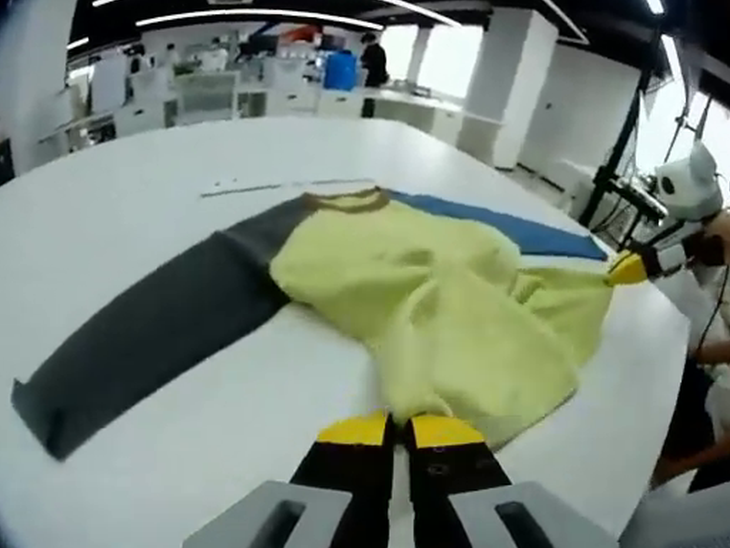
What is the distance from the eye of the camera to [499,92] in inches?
136.70

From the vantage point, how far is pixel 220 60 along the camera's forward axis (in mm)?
4053

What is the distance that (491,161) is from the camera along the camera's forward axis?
12.702 feet

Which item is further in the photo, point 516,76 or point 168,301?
point 516,76

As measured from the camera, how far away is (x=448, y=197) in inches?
20.14

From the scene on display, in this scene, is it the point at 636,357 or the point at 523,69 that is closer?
the point at 636,357

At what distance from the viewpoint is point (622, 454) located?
0.156 meters

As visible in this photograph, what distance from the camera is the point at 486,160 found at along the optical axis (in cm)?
391.0

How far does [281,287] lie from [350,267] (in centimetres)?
6.5

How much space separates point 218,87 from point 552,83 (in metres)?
4.901

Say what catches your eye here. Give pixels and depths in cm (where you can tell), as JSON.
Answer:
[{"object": "white table", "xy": [100, 191]}, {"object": "thin pale strip", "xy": [285, 184], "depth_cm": 44.6}]

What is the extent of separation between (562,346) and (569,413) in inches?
2.56

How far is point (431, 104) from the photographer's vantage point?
2676 millimetres

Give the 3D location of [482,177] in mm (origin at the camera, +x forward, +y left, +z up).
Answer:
(670, -280, 237)

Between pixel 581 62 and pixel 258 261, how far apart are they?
18.347 ft

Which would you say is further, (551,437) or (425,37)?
(425,37)

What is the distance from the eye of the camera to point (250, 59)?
171.96 inches

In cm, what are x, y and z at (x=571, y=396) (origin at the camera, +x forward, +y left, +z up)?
(20.9, -18.3, -11.0)
